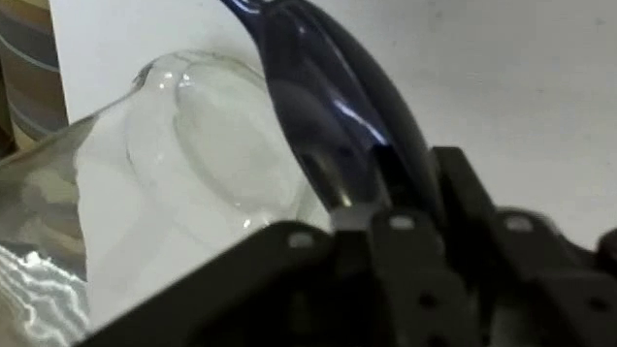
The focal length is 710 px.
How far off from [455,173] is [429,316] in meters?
0.062

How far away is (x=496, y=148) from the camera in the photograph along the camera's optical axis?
0.222m

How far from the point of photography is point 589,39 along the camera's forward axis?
0.185 metres

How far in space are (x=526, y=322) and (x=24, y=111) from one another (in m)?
0.451

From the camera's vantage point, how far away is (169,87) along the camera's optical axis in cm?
25.9

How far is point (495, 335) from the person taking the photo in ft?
0.419

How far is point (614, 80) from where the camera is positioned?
0.188 meters

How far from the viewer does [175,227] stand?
23.5cm

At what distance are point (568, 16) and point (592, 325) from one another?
0.112m

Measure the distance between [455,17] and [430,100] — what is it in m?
0.031

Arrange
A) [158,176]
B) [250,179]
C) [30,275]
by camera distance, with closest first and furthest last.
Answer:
[30,275]
[158,176]
[250,179]

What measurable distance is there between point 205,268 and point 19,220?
0.110m

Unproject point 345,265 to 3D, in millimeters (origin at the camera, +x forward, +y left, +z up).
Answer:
(126, -6, -16)

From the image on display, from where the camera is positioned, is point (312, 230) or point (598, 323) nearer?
point (598, 323)

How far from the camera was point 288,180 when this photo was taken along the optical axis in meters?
0.265

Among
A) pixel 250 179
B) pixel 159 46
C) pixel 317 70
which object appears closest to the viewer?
pixel 317 70

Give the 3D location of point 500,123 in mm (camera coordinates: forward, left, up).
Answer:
(216, -58, 15)

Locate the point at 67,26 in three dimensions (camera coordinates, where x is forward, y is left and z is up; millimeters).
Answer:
(318, 110, 67)

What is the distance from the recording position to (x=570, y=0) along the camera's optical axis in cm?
18.2

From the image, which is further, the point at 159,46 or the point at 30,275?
the point at 159,46

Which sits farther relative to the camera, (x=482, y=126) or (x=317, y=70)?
(x=482, y=126)

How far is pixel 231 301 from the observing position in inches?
4.11

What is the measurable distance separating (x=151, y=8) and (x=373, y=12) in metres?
0.102
